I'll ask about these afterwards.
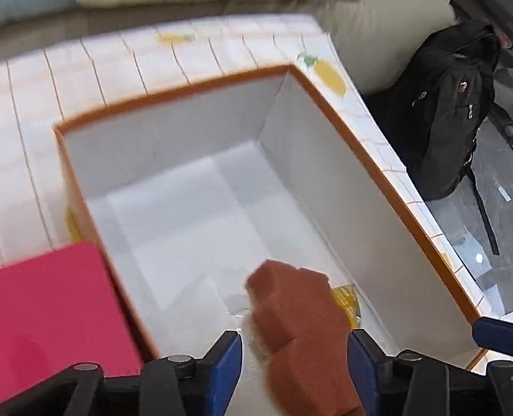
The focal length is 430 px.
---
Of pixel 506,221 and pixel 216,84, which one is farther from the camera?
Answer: Pixel 506,221.
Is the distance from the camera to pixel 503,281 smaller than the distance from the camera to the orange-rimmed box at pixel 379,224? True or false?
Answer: False
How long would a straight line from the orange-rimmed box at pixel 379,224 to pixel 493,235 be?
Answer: It comes to 91.7 cm.
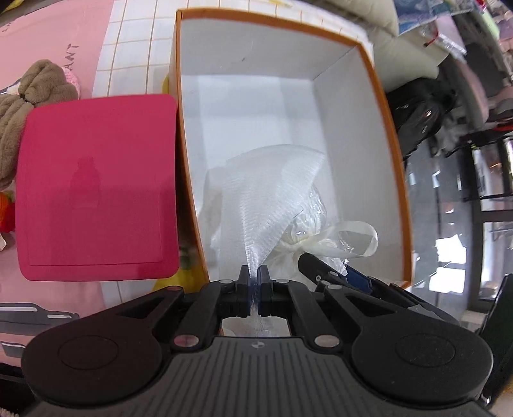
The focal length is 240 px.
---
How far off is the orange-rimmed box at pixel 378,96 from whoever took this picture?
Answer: I'd say 23.9 cm.
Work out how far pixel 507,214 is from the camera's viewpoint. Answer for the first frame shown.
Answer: Around 114.5 cm.
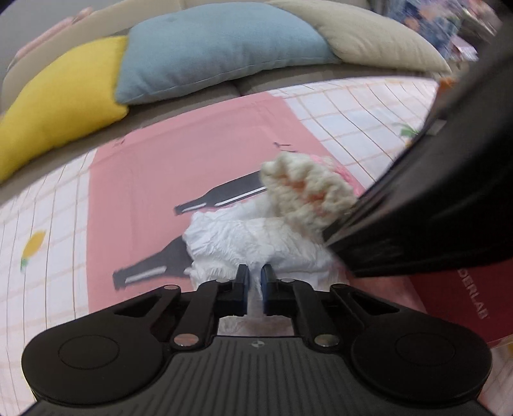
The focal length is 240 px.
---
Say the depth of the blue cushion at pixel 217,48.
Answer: 33.0 cm from the camera.
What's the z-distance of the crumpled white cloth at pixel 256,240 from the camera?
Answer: The crumpled white cloth at pixel 256,240 sits about 15.3 cm away.
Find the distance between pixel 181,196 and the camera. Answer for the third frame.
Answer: That's 23.8 cm.
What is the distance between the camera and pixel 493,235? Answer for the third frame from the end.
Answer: About 107.4 cm from the camera.
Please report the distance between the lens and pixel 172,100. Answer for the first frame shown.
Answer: Somewhere near 32.8 cm.
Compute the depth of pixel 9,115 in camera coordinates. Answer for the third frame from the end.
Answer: 39.9 cm from the camera.
